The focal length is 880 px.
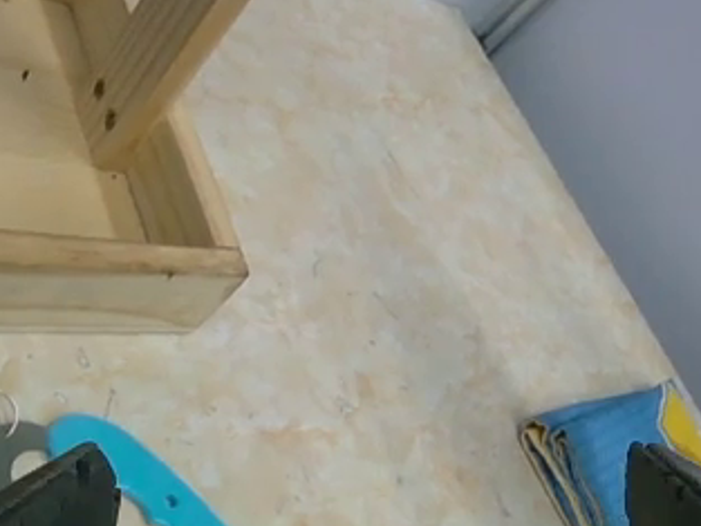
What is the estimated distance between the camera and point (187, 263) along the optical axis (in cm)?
39.3

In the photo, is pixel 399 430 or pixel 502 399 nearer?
pixel 399 430

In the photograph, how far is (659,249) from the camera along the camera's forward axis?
903mm

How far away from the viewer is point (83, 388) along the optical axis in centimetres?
38.4

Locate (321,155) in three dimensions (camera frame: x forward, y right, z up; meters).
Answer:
(0.625, -0.020, 0.074)

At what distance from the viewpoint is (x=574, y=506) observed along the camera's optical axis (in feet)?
1.81

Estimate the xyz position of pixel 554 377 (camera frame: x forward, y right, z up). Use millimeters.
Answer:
(656, 154, -87)

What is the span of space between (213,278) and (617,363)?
1.473 ft

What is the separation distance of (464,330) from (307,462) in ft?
0.67

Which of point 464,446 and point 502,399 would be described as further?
point 502,399

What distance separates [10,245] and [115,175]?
5.25 inches

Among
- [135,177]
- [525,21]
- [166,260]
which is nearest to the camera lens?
[166,260]

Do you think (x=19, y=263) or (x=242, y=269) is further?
(x=242, y=269)

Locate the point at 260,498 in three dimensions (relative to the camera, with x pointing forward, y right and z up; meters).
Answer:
(0.410, -0.043, -0.112)

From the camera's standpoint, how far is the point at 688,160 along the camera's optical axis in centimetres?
88.6

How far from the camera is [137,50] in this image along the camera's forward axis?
17.22 inches

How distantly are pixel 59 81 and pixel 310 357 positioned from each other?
201 millimetres

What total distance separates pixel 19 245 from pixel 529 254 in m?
0.50

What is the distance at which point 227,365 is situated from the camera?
0.45m

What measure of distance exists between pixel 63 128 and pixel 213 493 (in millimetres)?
206

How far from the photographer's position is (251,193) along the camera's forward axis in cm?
54.7

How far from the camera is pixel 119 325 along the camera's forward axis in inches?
16.06

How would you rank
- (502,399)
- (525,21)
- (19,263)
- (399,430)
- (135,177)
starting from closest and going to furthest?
(19,263) → (135,177) → (399,430) → (502,399) → (525,21)
